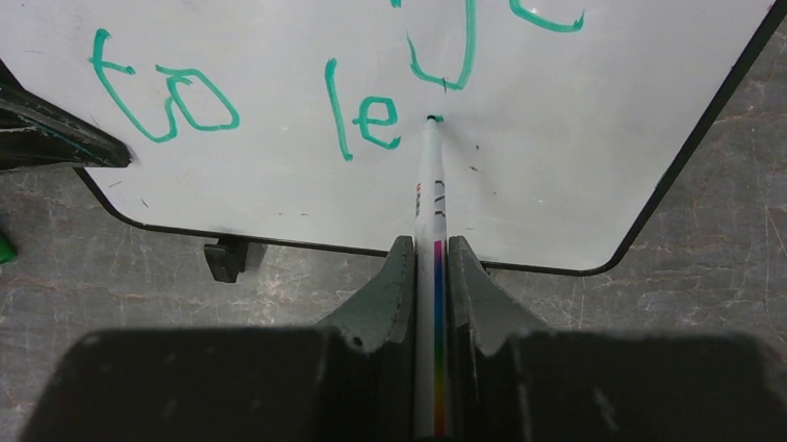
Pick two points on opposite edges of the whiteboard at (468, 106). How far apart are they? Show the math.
True span ≈ 27.5 cm
Endpoints: (59, 106), (708, 106)
Apparent span = 708 - 59 = 649 px
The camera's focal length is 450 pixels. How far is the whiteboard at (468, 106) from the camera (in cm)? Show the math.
Distance = focal length * true span / apparent span = 450 * 27.5 / 649 = 19.1 cm
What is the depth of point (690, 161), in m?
0.291
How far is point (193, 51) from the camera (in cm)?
17.4
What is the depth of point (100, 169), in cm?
23.2
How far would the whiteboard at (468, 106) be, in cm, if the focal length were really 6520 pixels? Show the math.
Distance = focal length * true span / apparent span = 6520 * 27.5 / 649 = 276.3 cm
